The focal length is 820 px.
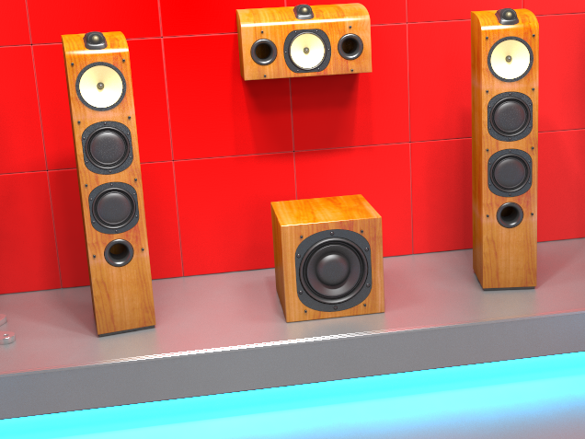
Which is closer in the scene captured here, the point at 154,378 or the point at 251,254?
the point at 154,378

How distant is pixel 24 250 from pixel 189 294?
0.71 m

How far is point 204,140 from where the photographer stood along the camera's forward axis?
10.9 feet

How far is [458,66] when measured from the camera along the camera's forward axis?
3390 millimetres

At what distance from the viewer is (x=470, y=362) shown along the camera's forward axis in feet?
9.39

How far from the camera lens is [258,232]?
3468mm

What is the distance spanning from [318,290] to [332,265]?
0.10m

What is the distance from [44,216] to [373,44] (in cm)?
151

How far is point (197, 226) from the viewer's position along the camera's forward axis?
11.2ft

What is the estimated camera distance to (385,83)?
337 cm

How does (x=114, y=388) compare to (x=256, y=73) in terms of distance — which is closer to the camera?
(x=114, y=388)

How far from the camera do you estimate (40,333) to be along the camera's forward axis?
2.97 m

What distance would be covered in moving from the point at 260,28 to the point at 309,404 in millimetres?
1376

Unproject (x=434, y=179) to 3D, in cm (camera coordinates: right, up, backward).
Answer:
(61, 18, -350)

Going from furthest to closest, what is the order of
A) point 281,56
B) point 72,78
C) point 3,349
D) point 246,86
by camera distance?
1. point 246,86
2. point 281,56
3. point 3,349
4. point 72,78

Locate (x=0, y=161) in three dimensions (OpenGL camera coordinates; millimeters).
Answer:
(-1158, 231, -3258)

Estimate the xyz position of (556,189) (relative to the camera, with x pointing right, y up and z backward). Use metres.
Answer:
(1.17, 0.13, -3.59)

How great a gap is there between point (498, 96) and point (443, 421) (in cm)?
115

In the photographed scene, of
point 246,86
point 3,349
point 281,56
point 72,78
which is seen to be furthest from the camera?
point 246,86

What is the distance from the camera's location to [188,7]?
3.19 m

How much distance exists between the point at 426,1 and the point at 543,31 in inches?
20.9

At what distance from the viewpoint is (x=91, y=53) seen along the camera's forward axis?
2666mm

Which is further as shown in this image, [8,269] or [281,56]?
[8,269]
